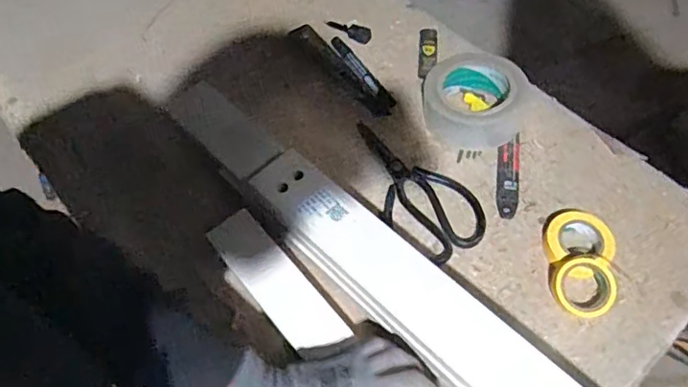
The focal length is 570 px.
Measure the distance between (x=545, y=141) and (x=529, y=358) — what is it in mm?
279

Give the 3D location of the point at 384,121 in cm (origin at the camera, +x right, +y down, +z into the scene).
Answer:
(4.8, -8.5, 66.7)

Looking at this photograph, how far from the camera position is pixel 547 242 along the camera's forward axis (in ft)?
1.892

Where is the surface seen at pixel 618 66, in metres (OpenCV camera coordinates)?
(0.887, -0.410, 1.819)

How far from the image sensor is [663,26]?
6.777 ft

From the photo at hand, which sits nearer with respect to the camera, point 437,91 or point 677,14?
point 437,91

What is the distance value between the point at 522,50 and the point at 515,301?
1563 millimetres

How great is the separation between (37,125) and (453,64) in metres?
0.492

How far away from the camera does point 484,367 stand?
0.480 m

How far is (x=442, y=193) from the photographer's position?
2.024 feet

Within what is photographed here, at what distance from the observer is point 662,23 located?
2069 millimetres

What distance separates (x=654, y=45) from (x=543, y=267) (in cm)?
186.7

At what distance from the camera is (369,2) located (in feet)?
2.522

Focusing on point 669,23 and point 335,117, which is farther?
point 669,23

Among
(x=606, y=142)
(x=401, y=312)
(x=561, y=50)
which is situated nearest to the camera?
(x=401, y=312)

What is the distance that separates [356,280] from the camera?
0.527 m

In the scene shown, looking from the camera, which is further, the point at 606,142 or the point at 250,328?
the point at 606,142

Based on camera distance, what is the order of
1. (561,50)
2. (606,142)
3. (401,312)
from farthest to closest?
(561,50) > (606,142) > (401,312)

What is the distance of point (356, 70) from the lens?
0.705 meters

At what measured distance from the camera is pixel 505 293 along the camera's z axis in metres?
0.558

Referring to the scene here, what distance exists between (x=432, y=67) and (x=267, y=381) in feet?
1.334

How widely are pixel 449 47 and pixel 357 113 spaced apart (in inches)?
5.66

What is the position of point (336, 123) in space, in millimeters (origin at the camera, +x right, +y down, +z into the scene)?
(-8, -83, 667)
